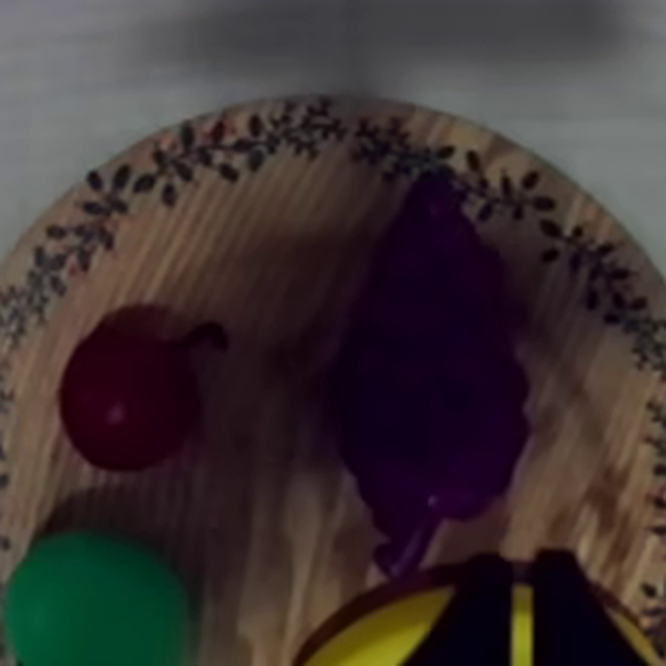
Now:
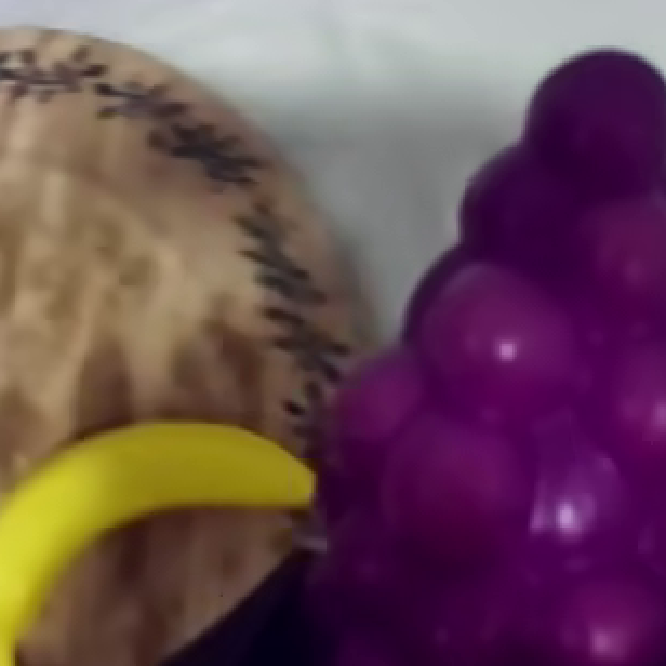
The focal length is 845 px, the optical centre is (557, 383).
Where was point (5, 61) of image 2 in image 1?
[449, 158]
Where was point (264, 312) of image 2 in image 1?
[649, 497]
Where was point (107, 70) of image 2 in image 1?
[558, 208]
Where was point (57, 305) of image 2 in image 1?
hidden
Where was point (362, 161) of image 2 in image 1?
out of view
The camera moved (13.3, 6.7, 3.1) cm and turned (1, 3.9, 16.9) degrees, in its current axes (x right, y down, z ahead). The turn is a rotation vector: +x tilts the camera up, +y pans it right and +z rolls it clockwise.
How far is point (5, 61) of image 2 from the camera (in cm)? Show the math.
In image 1: (449, 158)
Lens distortion: too large to triangulate
Depth by eye ≈ 25.4 cm
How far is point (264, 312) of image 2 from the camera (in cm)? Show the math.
In image 1: (649, 497)
Lens distortion: too large to triangulate
Depth by eye ≈ 29.4 cm
